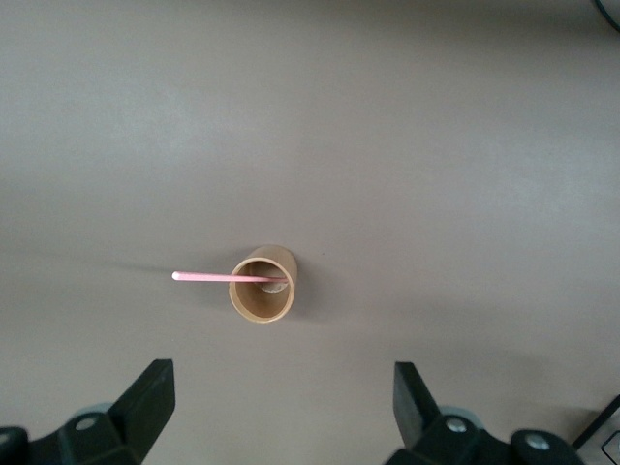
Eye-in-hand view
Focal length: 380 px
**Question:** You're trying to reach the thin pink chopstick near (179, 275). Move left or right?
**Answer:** left

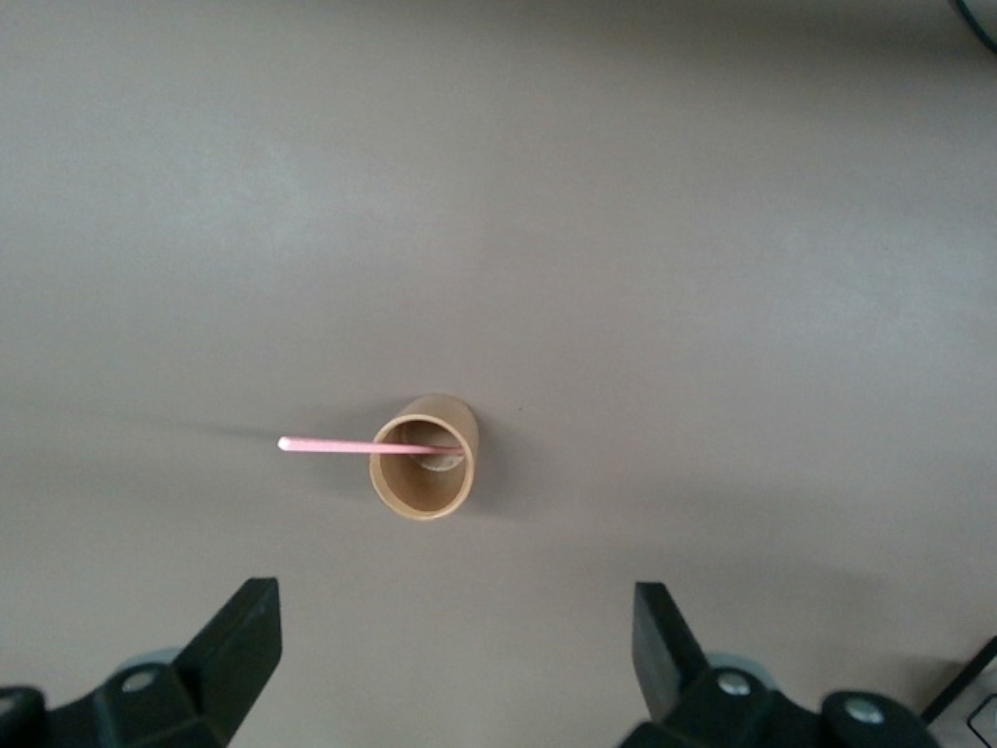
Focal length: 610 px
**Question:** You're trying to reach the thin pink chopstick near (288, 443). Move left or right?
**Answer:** left

